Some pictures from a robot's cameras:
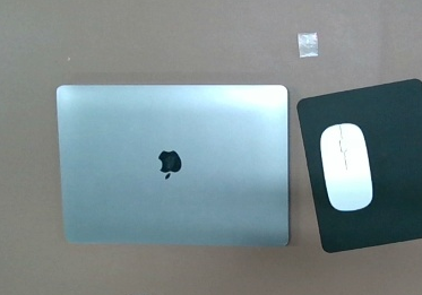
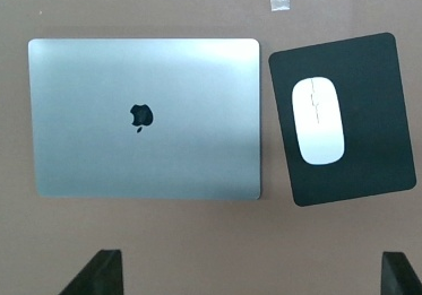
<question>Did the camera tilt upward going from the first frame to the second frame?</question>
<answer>no</answer>
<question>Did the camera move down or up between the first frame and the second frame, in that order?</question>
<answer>down</answer>
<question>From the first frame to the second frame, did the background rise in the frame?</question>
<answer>yes</answer>
